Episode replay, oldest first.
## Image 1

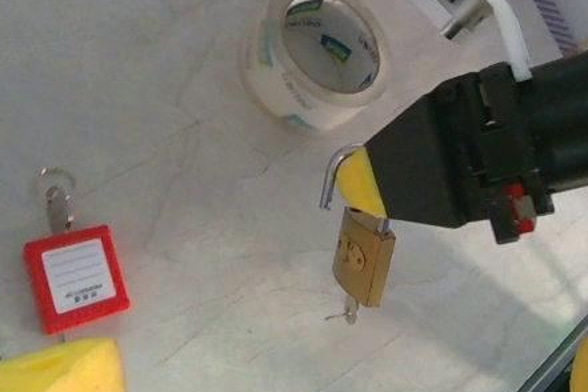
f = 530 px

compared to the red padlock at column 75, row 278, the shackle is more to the right in this shot.
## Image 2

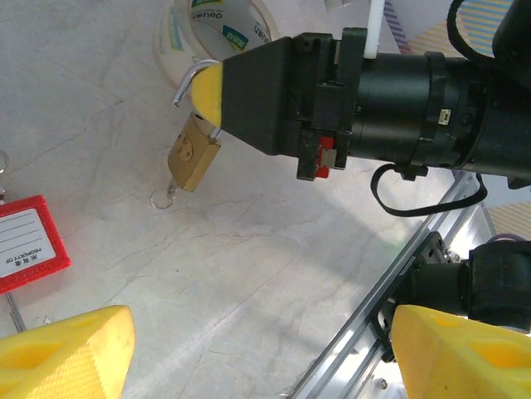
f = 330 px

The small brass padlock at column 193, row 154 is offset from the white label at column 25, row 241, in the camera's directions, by 9 cm right, 5 cm up and 4 cm forward.
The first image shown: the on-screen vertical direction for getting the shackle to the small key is down
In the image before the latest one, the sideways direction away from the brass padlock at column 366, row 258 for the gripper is left.
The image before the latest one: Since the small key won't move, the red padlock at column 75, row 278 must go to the right in the image to meet it.
